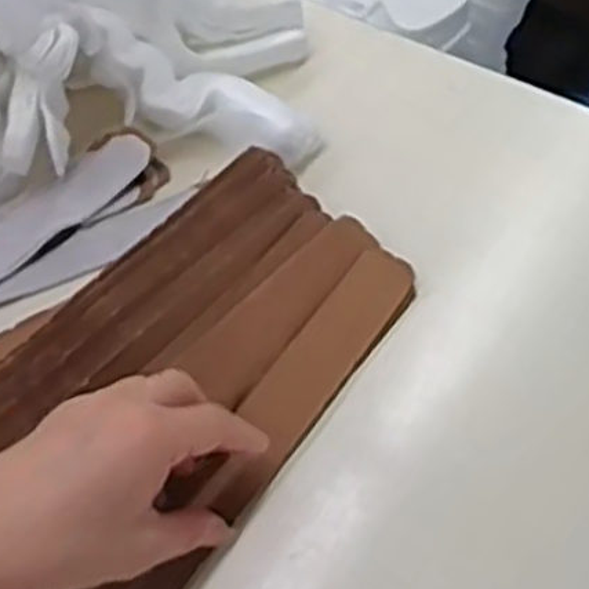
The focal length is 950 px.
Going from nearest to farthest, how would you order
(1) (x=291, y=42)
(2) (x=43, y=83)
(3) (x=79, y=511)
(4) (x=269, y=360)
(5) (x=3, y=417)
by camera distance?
1. (3) (x=79, y=511)
2. (5) (x=3, y=417)
3. (4) (x=269, y=360)
4. (2) (x=43, y=83)
5. (1) (x=291, y=42)

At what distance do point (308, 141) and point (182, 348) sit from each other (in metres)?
0.186

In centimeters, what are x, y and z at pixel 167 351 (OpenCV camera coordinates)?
(-6.6, 2.9, 50.0)

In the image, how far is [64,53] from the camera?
569mm

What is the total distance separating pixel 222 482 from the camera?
18.43 inches

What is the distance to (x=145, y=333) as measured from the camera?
500 millimetres

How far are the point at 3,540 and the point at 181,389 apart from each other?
0.361 ft

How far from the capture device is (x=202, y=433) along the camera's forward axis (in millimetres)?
410

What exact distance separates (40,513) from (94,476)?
24 mm

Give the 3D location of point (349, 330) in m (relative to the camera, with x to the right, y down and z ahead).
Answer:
(0.030, 0.020, 0.530)

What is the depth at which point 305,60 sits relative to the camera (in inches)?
27.79

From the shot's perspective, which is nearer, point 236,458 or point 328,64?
point 236,458

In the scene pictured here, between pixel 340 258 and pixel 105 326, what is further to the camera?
pixel 340 258

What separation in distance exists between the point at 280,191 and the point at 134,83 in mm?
129

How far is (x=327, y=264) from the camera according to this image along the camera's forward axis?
1.801 ft

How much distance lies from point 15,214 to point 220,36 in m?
0.196

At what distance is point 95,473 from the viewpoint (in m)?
0.369

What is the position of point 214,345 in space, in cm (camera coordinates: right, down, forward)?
(-4.3, 2.7, 50.9)

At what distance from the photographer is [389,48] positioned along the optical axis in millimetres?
716

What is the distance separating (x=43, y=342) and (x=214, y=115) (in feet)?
0.702

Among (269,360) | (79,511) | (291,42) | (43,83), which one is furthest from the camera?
(291,42)

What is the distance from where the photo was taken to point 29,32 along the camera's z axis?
1.873 ft
